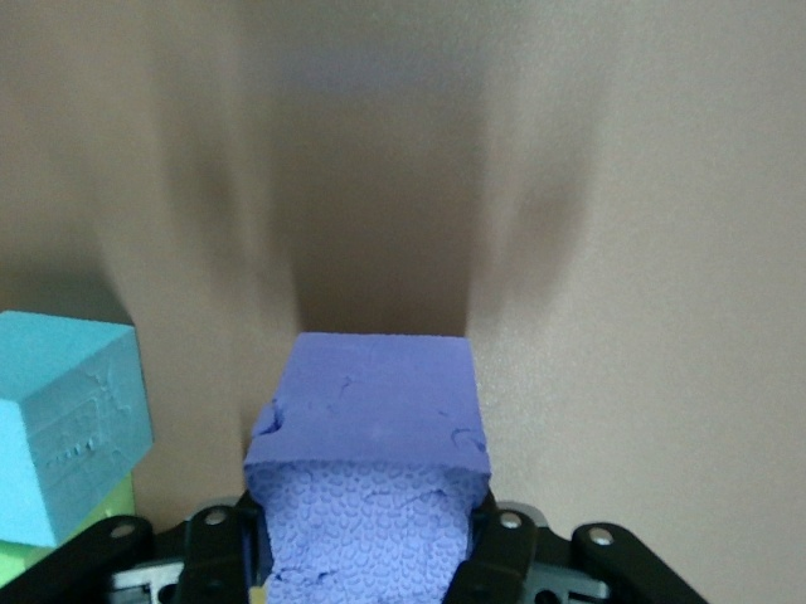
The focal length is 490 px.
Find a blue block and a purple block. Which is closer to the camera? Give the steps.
Blue block: at (63, 417), depth ≈ 16.8 cm
Purple block: at (367, 408), depth ≈ 13.4 cm
Comparison: 13.4 < 16.8
Closer to the camera: purple block
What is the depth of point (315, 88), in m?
0.159
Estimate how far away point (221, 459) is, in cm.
22.3
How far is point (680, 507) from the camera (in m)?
0.204
